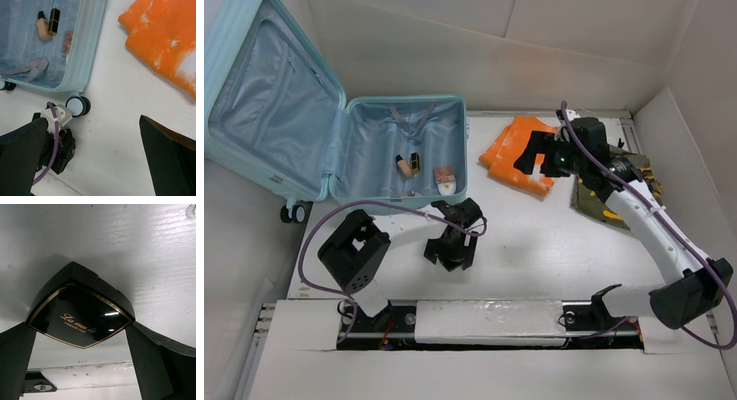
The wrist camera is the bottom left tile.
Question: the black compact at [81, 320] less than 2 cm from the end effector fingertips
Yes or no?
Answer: No.

